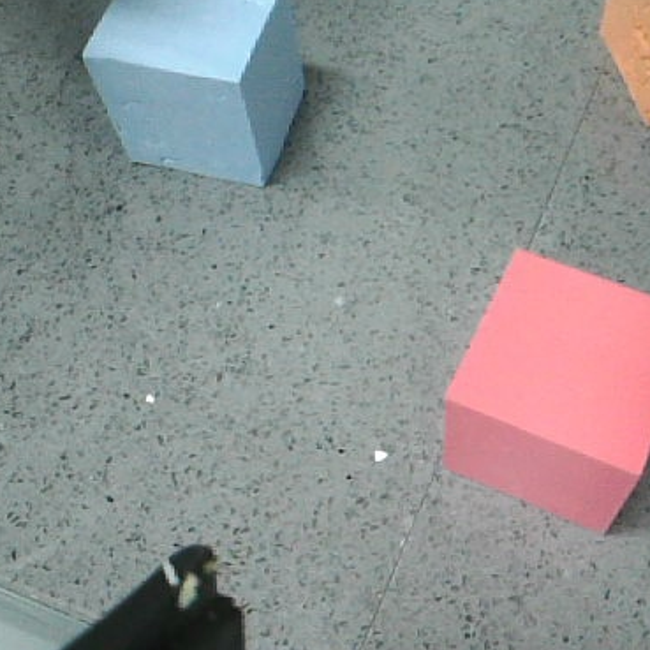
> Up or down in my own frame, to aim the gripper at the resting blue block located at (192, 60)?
Up.
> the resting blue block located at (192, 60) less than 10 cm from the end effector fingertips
No.
